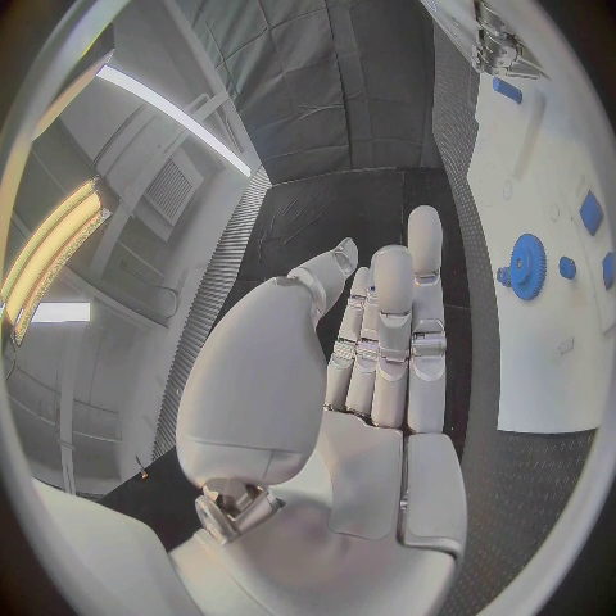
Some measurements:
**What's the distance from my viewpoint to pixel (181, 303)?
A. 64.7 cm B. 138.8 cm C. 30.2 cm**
B.

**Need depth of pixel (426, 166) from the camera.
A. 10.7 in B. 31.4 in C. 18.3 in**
B.

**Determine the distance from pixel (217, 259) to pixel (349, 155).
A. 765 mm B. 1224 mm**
B.

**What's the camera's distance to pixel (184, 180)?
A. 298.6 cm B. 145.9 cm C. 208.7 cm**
B.

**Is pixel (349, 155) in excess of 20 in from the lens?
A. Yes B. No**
A.

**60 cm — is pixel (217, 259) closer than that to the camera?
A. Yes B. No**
B.

